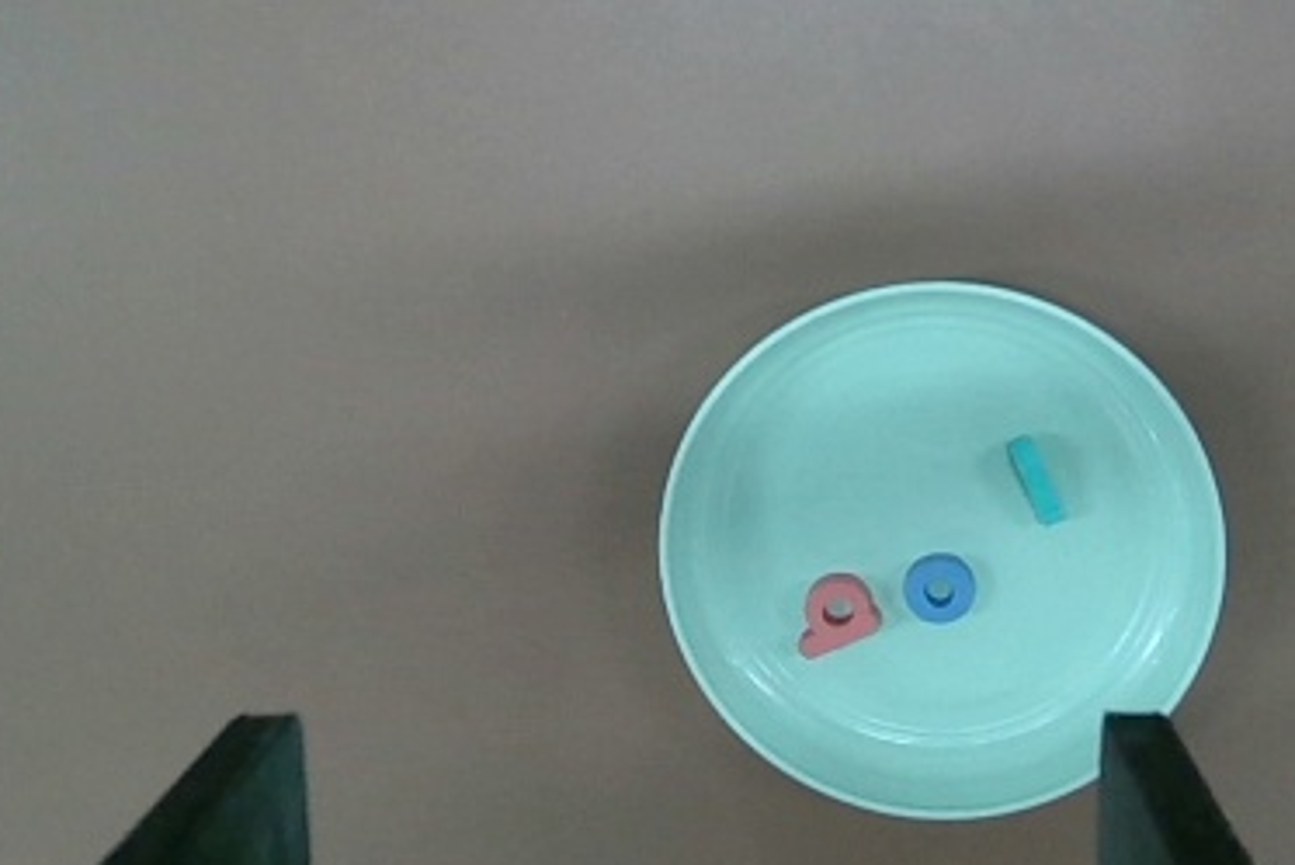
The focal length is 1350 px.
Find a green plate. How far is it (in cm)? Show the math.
Position in the image: (845, 446)
Opposite edges: (734, 729), (1143, 369)
Span in pixels = sqrt((1143 - 734)**2 + (729 - 369)**2) = 545 px
Real span ~ 19.7 cm
Depth = focal length * real span / span in pixels = 1350 * 19.7 / 545 = 48.8 cm
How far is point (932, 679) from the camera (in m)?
0.502
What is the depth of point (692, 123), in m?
0.483
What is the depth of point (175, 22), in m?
0.494
